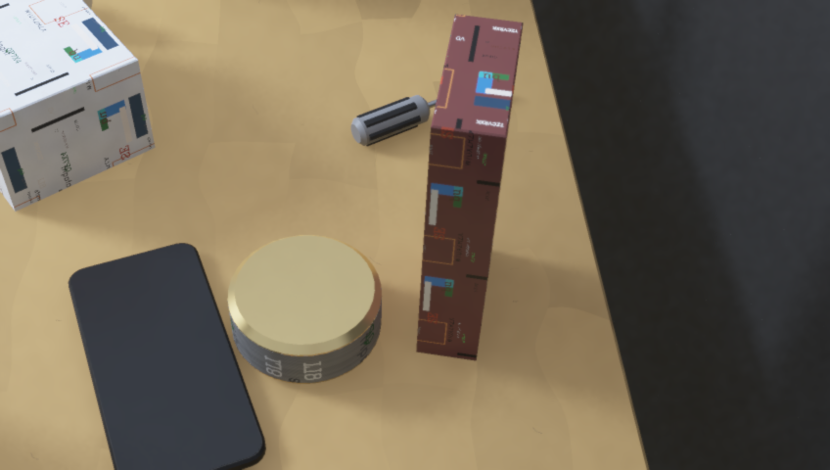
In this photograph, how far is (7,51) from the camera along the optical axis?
663 millimetres

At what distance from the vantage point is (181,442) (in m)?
0.565

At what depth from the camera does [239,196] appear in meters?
0.693

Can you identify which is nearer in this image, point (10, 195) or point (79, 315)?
point (79, 315)

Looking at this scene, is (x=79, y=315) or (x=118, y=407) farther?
(x=79, y=315)

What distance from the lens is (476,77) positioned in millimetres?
511

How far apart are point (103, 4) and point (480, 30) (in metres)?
0.396

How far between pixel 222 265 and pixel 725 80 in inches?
14.13

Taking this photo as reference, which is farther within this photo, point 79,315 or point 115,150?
point 115,150

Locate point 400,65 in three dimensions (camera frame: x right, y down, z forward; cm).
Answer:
(-1.0, -12.2, 78.5)

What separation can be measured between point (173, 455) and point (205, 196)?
0.628 ft

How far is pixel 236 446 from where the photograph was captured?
0.565 meters

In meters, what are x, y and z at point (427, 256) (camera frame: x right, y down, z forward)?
(0.006, 0.011, 0.554)

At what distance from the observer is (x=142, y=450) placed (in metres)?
0.561

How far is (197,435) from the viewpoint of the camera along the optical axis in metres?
0.568

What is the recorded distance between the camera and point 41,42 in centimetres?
67.0

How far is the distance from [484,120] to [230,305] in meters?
0.190
